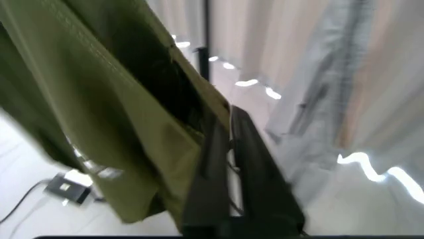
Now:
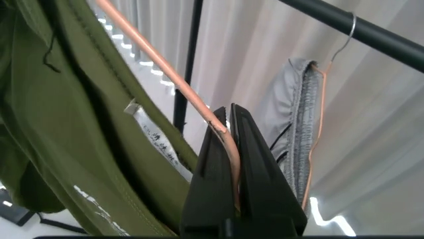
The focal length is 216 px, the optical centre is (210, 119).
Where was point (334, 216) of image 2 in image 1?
[389, 169]
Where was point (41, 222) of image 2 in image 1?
[95, 201]
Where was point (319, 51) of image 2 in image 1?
out of view
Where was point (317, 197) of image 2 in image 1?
[366, 152]
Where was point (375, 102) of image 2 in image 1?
out of view
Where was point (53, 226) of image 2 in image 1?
[106, 203]
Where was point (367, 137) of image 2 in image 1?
out of view
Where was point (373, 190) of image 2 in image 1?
out of view
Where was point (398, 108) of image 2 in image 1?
out of view
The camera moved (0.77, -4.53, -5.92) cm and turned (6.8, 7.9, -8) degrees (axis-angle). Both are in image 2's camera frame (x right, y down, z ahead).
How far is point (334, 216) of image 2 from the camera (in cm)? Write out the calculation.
Same point in image 1: (389, 169)
Lens distortion: small
Corrected for the turn = (389, 169) rotated by (-6.8, -7.9, 8) degrees = (340, 212)
Parallax in x = 340 - 334 = 6 px, too small to triangulate
Depth by eye ≈ 129.7 cm
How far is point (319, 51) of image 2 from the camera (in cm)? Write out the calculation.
Same point in image 1: out of view, so can't triangulate
Depth by eye ≈ 92.7 cm
